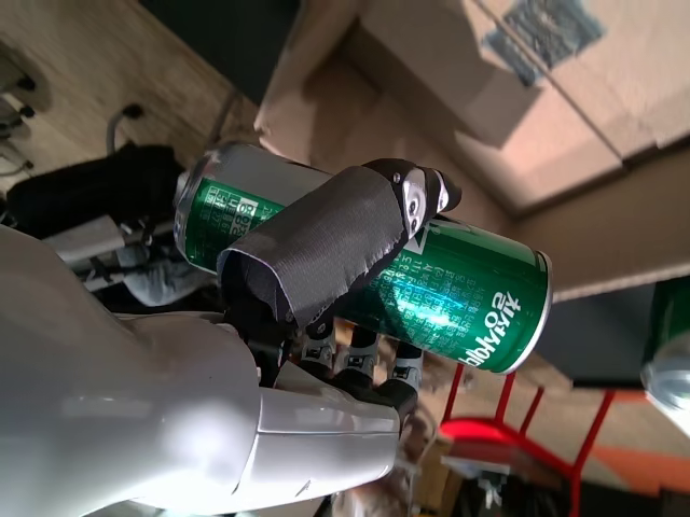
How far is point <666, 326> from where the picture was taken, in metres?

0.190 m

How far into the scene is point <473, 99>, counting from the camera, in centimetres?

26.2 cm

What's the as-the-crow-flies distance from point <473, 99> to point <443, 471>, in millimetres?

3582 mm

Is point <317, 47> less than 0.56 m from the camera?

yes

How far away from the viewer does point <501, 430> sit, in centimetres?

145.6 cm

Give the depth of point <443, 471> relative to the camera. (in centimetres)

331.2 cm

